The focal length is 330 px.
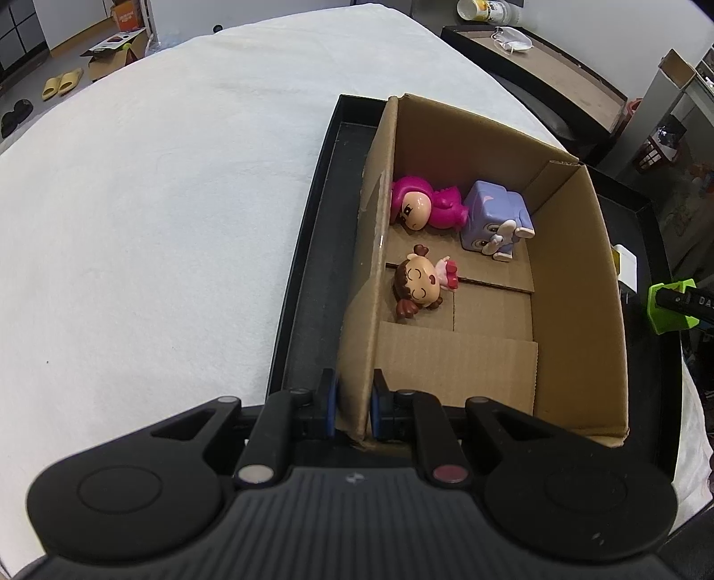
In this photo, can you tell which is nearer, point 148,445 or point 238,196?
point 148,445

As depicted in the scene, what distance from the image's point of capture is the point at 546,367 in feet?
0.682

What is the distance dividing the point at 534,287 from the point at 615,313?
0.095 meters

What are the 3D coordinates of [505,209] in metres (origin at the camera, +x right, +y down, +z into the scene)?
(0.111, -0.065, 0.219)

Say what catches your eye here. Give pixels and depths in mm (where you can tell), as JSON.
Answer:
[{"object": "black tray", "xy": [308, 277], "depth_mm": 237}, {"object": "magenta doll", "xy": [419, 203], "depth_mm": 225}, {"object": "brown-haired doll", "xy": [419, 285], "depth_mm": 213}, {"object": "open cardboard box", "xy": [575, 285], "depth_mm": 190}, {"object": "green block", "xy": [667, 321]}, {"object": "white bed cover", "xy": [156, 200], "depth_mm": 251}]

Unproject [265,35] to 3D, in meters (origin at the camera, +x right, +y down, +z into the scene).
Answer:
(-0.135, -0.400, 0.375)

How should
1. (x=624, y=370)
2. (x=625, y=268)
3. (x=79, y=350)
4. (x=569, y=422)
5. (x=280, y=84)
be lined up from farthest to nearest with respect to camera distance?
(x=280, y=84) → (x=625, y=268) → (x=79, y=350) → (x=569, y=422) → (x=624, y=370)

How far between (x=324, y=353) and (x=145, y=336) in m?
0.133

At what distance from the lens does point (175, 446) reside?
6.3cm

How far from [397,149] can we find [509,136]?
8.1 cm

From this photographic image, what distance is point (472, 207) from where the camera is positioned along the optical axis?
0.757 feet

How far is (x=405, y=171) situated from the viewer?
9.38 inches

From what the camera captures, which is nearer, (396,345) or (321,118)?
(396,345)

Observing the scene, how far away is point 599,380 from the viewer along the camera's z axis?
0.501 ft

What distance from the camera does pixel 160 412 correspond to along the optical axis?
189 millimetres

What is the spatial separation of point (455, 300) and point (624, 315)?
0.696 ft

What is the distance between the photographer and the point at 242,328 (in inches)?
8.65

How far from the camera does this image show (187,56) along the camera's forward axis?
34.6 cm
